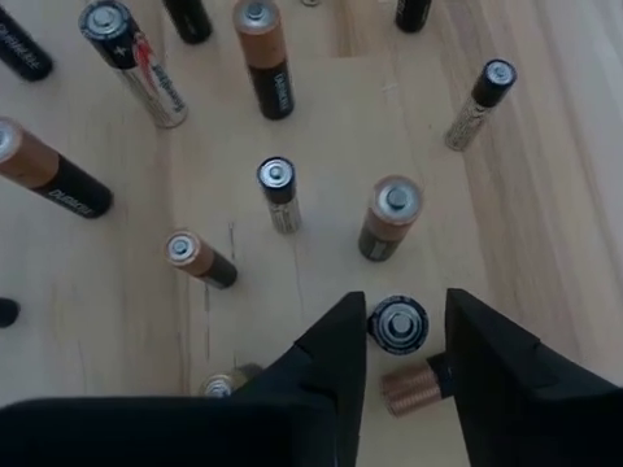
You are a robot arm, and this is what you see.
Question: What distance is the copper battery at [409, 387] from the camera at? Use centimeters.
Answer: It's 13.0 centimeters away.

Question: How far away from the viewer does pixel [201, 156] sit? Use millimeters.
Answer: Depth: 166 millimeters.

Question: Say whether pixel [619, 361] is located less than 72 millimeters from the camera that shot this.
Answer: No

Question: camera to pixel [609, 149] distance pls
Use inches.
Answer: 6.3 inches or so.

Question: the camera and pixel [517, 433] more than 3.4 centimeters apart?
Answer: Yes

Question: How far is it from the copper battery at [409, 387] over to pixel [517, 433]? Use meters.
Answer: Close to 0.072 meters.

